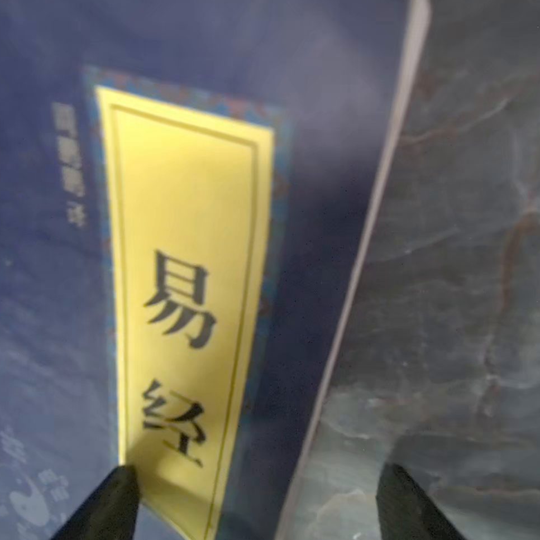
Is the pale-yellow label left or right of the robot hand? left
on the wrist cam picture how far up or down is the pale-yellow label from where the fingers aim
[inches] 2.9 inches up
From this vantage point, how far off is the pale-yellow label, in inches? 2.6 inches
